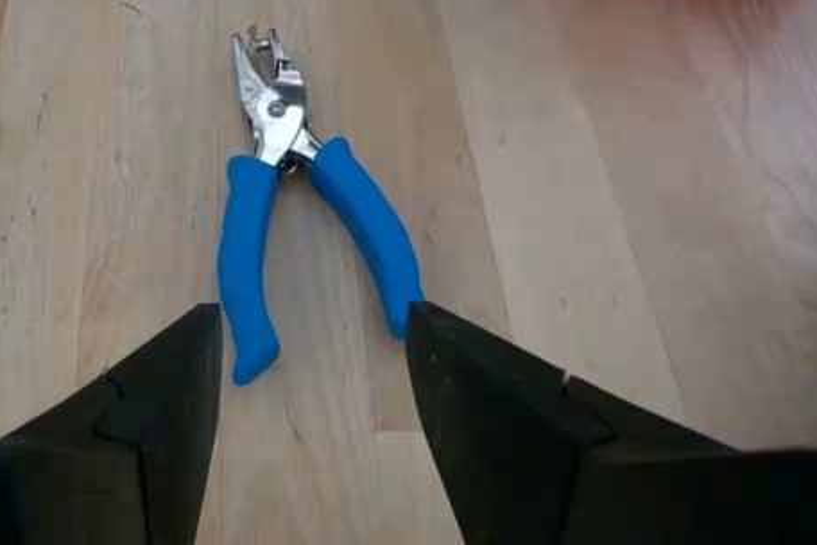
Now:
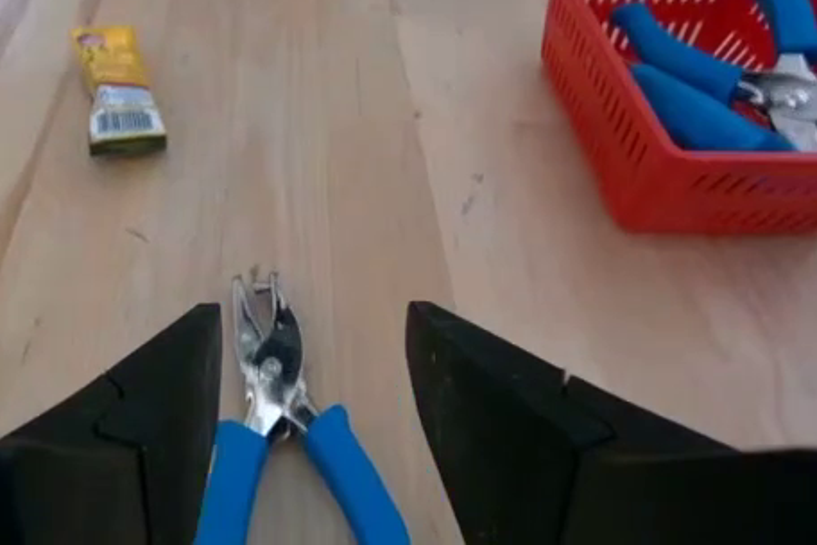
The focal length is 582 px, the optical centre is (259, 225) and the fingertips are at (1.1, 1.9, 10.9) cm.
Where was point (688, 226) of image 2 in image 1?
out of view
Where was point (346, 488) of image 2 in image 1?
[354, 209]
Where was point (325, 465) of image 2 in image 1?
[332, 190]
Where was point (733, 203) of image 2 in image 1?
out of view
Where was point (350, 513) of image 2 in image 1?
[358, 233]
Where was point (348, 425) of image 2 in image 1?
[351, 154]
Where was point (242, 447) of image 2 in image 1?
[254, 180]
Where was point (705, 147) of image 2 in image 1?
out of view
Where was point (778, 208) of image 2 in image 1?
out of view
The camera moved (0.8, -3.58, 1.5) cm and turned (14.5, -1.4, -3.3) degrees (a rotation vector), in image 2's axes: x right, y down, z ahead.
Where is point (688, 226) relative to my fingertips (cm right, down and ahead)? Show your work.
Same point in image 1: out of view, so can't triangulate
Depth by eye ≈ 23.6 cm
Right of the camera ≈ 17.6 cm
Down from the camera ≈ 0.1 cm
Offset = (right, down, depth) - fingertips = (17.6, 0.1, 23.6) - (1.1, 1.9, 10.9) = (16.5, -1.8, 12.7) cm
Would the fingertips close on that exact spot? no
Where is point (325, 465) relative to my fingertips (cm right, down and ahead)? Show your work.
Same point in image 1: (332, 190)
Lens distortion: small
Without the rotation = (332, 190) rotated by (-14.5, 1.4, 3.3) degrees = (346, 344)
Parallax in y = 344 - 465 = -121 px
Pixels from centre = 344 - 225 = 119 px
Depth = (focal length · move down - pixels from centre · move ahead) / parallax = (582 · (-3.58) - 119 · 1.5) / (-121) = (-2083.56 - 178.5) / (-121) = -2262.06 / (-121) = 18.7 cm
Right of the camera = (x - centre x) · depth / focal length = (325 - 259) · 18.7 / 582 = 2.1 cm
Down from the camera = (y - centre y) · depth / focal length = (465 - 225) · 18.7 / 582 = 7.7 cm
Offset = (right, down, depth) - fingertips = (2.1, 7.7, 18.7) - (1.1, 1.9, 10.9) = (1.0, 5.8, 7.8) cm
Would the fingertips close on that exact spot? no
